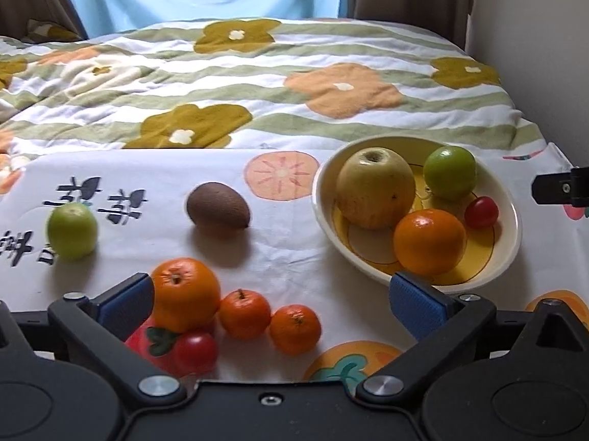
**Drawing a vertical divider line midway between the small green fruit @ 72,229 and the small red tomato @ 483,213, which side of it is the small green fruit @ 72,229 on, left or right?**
left

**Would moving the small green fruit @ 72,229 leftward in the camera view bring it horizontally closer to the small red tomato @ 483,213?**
no

